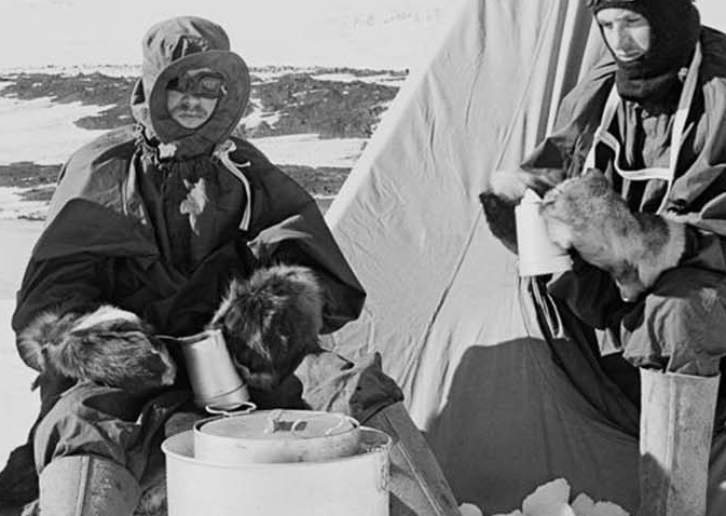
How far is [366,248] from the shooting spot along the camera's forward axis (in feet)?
14.2

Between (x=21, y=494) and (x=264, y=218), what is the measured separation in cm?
83

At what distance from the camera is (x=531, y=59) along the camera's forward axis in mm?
4435

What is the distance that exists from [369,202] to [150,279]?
1.13m

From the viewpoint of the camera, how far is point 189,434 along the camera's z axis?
9.49 ft

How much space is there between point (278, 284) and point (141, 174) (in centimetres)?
44

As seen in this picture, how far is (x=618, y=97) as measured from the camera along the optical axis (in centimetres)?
392

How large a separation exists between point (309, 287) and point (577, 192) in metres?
0.76

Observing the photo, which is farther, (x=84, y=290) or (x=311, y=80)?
(x=311, y=80)

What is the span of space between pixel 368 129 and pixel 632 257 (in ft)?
41.6

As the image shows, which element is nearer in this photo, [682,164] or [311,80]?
[682,164]

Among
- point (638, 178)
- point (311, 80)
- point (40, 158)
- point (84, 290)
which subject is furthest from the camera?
point (311, 80)

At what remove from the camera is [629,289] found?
3.66 metres

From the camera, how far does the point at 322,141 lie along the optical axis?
1575 cm

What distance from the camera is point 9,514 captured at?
3.16 m

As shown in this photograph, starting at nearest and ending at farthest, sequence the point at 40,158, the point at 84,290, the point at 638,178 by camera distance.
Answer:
the point at 84,290 < the point at 638,178 < the point at 40,158

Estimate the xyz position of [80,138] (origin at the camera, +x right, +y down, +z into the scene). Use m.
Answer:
(-3.32, -1.40, 17.41)

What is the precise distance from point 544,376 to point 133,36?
41.7 m

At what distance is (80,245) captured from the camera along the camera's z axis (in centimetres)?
323

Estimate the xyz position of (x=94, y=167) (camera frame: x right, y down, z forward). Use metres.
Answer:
(-0.60, -0.20, 3.34)

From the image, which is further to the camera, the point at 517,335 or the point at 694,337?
the point at 517,335

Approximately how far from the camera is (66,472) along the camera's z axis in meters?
2.98

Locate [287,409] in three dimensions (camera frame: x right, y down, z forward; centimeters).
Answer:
(-16, 32, 315)
